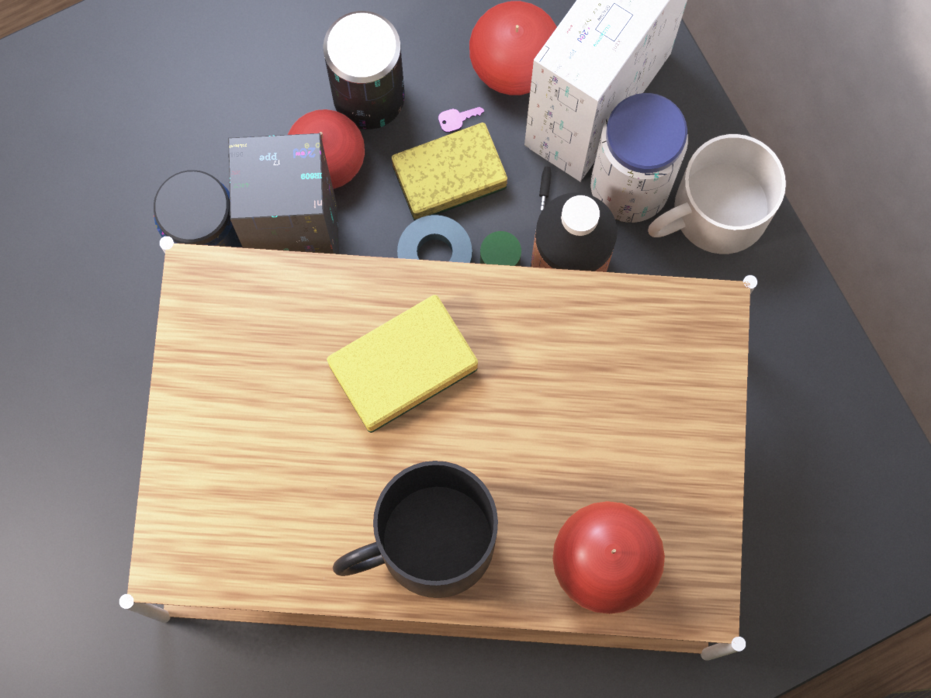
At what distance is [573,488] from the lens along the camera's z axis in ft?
4.33

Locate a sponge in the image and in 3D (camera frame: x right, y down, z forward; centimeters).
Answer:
[403, 363], at (-4.8, 1.1, 131.3)

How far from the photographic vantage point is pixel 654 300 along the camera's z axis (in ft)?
4.44

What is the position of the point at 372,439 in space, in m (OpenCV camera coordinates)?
(-0.072, 0.070, 1.328)

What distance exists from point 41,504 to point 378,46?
19.43 inches

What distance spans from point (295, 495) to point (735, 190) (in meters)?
0.51

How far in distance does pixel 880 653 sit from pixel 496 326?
3.180ft

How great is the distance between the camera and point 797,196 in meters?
2.12

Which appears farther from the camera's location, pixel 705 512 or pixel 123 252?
pixel 123 252

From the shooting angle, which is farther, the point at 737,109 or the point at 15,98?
the point at 737,109

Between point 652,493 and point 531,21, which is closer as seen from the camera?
point 652,493

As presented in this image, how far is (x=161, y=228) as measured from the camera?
4.636ft

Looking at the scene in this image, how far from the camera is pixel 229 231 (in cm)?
143.2

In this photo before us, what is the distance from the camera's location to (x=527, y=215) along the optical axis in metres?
1.55

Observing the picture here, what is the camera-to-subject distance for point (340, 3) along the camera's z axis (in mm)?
1591

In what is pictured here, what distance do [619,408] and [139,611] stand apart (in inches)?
16.11

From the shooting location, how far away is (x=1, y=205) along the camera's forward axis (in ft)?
5.07

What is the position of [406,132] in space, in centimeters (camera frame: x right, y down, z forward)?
(-5.4, -19.9, 156.3)
